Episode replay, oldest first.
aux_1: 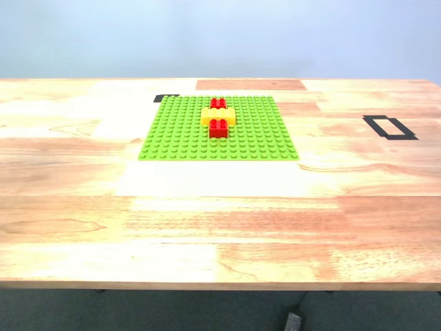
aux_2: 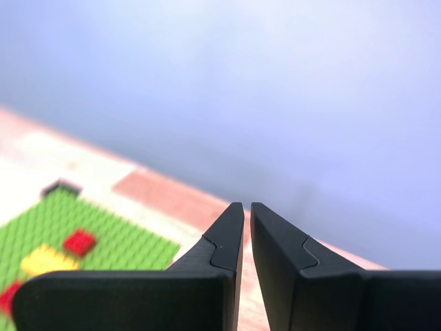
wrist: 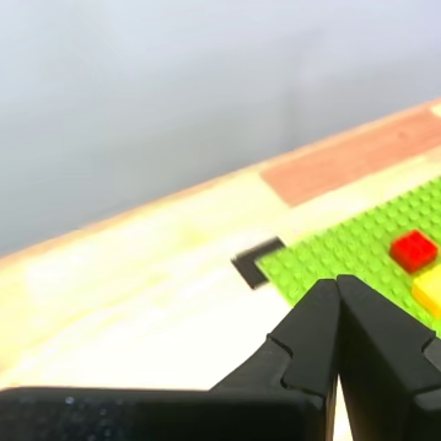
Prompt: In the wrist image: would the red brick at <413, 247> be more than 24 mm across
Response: yep

